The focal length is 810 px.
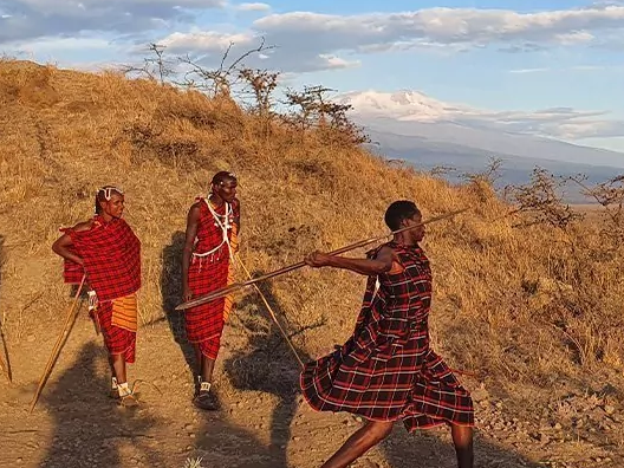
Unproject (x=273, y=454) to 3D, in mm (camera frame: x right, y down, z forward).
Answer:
(-270, 1548, 5673)

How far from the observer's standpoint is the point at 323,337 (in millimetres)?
8145

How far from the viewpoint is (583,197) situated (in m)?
11.6

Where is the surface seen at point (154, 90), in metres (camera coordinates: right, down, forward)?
(-3.01, -2.74, 15.50)

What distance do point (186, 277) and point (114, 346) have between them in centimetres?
81

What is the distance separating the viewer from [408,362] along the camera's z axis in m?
4.49

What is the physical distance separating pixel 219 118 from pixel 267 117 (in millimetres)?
827

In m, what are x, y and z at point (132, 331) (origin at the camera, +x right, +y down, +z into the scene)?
(-1.48, 0.81, 6.69)

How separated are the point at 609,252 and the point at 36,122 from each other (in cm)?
921

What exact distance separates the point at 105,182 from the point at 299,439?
642cm

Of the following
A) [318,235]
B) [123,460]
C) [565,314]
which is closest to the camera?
[123,460]

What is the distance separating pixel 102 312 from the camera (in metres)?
6.66

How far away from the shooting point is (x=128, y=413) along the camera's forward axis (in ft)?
21.4

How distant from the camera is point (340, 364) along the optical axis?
4551mm

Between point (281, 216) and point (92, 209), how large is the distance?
2.44 m

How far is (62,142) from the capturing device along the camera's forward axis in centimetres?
1263

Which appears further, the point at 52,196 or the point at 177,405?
the point at 52,196

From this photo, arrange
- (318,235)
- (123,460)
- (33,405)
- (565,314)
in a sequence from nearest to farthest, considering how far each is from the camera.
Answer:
(123,460), (33,405), (565,314), (318,235)

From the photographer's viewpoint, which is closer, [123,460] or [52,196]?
[123,460]

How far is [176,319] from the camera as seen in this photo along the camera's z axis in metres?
8.49

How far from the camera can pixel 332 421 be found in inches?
248

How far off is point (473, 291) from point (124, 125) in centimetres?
692
